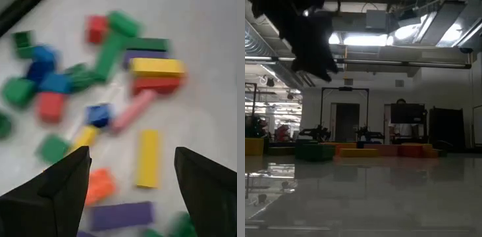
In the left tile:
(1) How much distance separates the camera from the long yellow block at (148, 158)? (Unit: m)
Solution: Around 0.277 m.
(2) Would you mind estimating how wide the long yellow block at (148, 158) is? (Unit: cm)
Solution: Looks like 2.9 cm.
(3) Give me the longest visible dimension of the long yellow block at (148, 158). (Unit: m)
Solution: I'd put the long yellow block at (148, 158) at 0.076 m.
